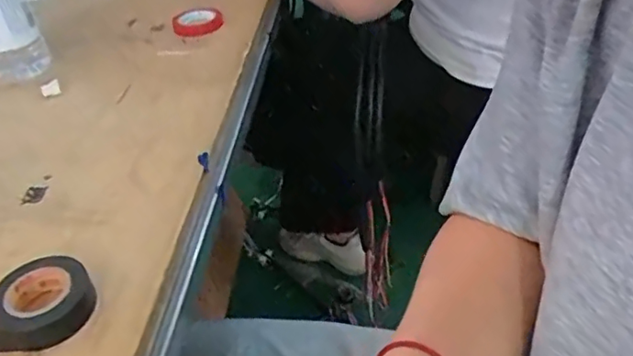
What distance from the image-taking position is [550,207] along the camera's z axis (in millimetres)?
276

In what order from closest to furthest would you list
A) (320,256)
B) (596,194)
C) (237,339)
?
(596,194) → (237,339) → (320,256)

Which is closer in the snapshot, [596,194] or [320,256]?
[596,194]

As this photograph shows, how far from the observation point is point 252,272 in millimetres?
1269

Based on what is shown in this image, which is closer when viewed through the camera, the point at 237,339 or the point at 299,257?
the point at 237,339

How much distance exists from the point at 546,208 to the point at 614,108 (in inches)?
2.66

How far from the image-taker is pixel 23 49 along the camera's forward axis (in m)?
0.55

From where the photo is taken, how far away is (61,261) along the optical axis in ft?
1.07

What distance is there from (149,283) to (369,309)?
0.78m

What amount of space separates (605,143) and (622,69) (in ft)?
0.10

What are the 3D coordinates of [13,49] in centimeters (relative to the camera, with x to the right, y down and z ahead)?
(-29.6, -12.6, 54.2)

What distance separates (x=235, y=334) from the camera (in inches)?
20.12

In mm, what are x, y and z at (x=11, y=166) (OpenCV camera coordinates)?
(-238, -9, 431)

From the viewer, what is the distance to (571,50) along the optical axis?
0.789 feet

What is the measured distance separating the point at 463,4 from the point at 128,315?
64.3 centimetres

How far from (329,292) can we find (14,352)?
98.8 cm

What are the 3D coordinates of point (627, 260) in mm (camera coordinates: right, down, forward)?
(114, 30, 213)

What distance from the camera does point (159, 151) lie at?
451 mm

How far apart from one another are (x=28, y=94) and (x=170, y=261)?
0.960 ft

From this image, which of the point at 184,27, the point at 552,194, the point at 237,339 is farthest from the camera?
the point at 184,27

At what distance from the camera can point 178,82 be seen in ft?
1.81

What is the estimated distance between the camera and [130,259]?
349 mm

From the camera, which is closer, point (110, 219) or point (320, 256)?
point (110, 219)
